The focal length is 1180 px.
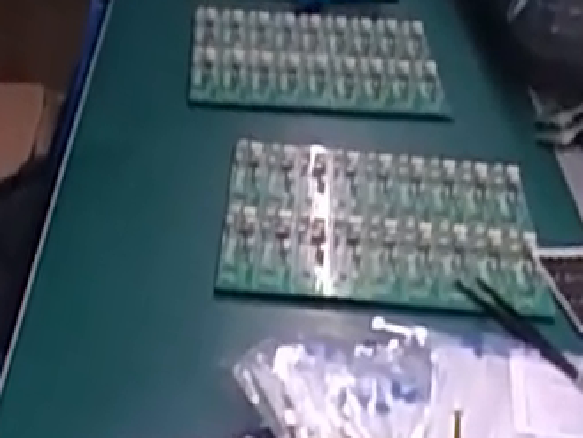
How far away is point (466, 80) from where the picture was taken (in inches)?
38.34

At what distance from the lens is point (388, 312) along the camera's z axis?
2.255 feet

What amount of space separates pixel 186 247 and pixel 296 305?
8.9cm

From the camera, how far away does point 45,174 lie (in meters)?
1.269

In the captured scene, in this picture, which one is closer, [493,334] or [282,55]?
[493,334]

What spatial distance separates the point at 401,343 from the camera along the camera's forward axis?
661 millimetres

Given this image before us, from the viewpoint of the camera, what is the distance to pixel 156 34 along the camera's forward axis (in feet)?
3.452

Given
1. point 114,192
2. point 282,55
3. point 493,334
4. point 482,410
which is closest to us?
point 482,410

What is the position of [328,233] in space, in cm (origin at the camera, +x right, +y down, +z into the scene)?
(2.3, 0.9, 73.3)

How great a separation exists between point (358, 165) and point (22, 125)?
3.396 feet

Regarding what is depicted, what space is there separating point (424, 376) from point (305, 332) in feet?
0.237

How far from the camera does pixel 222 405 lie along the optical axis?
0.585m

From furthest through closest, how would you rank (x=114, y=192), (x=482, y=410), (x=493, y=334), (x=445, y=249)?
1. (x=114, y=192)
2. (x=445, y=249)
3. (x=493, y=334)
4. (x=482, y=410)

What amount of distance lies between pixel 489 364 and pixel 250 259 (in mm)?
161

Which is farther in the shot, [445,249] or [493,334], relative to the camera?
[445,249]

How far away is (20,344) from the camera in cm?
68.4

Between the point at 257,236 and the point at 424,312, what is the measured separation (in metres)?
0.115

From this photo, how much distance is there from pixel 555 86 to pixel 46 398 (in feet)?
1.735

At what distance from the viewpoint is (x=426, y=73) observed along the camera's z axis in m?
0.954

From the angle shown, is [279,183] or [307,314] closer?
[307,314]

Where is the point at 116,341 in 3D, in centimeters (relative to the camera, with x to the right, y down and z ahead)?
(-9.9, 6.9, 66.9)

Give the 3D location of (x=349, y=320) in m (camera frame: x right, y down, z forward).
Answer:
(0.033, 0.058, 0.675)

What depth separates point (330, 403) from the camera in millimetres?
585
